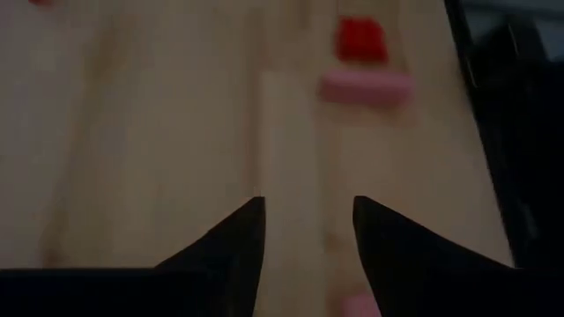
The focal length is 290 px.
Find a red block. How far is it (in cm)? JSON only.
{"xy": [361, 44], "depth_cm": 25.9}
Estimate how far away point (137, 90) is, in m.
0.231
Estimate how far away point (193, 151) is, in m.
0.220
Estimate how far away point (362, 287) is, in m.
0.202
